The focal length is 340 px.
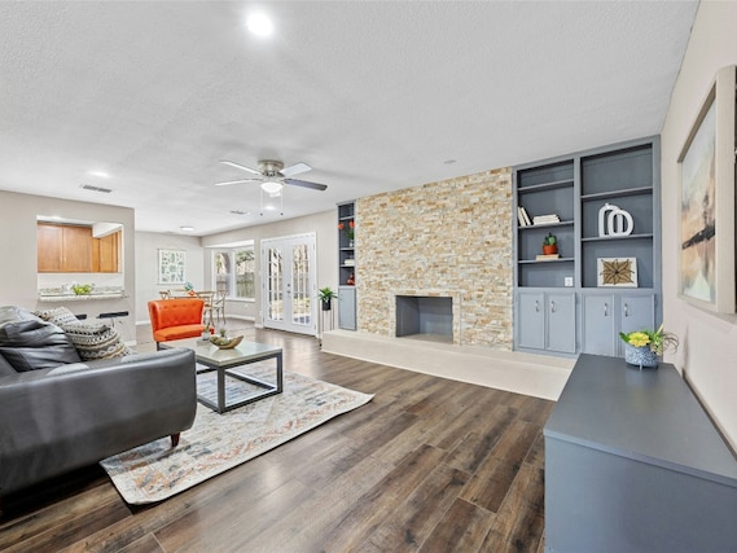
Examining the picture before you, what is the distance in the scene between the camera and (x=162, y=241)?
29.8 ft

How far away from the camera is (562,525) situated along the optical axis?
1211 millimetres

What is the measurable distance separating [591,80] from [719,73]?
128 centimetres

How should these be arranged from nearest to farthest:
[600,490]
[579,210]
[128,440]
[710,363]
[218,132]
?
[600,490] → [710,363] → [128,440] → [218,132] → [579,210]

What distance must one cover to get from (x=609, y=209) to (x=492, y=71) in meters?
2.29

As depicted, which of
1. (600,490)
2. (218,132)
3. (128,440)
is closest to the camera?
(600,490)

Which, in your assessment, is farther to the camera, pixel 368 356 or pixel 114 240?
pixel 114 240

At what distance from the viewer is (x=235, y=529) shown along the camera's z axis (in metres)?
1.63

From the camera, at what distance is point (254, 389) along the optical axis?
351 centimetres

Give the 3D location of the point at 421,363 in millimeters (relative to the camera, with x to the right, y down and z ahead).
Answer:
(661, 1100, 4361)

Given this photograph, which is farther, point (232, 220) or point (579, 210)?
point (232, 220)

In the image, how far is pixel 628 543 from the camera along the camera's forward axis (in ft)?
3.61

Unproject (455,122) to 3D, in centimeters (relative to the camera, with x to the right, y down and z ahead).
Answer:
(71, -128, 287)

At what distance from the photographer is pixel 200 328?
4831mm

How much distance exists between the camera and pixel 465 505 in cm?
183

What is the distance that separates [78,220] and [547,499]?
7.01 metres

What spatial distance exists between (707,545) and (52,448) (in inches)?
105

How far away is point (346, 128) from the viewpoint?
2.95m

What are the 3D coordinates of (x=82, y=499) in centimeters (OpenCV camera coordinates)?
(-156, 121, 180)

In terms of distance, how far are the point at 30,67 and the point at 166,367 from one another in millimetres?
1994

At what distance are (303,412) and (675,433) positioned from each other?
2439 millimetres

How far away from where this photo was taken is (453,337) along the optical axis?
4.58 metres
